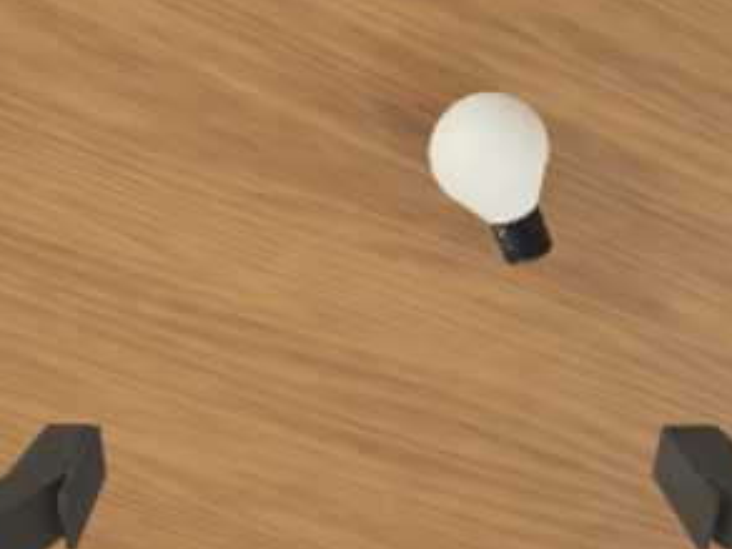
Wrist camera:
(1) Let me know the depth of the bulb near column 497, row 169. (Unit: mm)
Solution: 235 mm
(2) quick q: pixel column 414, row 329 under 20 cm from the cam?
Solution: No
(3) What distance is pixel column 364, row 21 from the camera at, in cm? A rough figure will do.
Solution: 25 cm
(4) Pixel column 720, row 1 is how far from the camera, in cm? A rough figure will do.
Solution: 26 cm
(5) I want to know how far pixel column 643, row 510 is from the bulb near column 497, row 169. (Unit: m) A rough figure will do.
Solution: 0.18 m
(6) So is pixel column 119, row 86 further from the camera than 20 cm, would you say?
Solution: Yes
